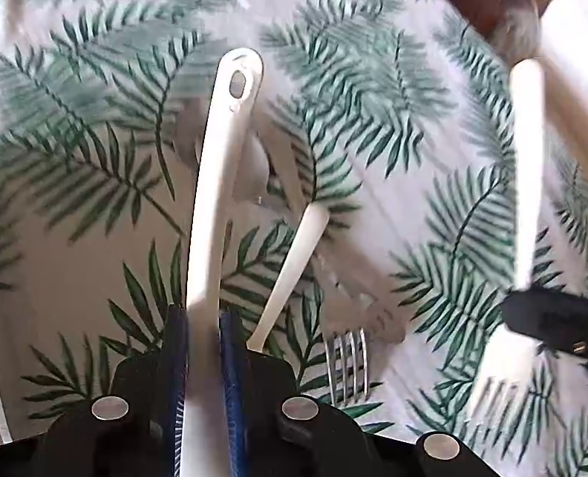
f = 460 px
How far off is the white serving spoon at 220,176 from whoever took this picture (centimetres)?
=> 14.1
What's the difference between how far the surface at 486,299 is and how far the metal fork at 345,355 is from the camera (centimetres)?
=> 6.5
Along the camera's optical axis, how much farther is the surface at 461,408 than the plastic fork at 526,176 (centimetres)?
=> 7.7
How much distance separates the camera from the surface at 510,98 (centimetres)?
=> 43.3
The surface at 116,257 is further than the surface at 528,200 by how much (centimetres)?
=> 4.9
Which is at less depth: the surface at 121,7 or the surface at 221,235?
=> surface at 221,235
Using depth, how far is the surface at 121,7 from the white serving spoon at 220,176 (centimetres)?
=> 25.7
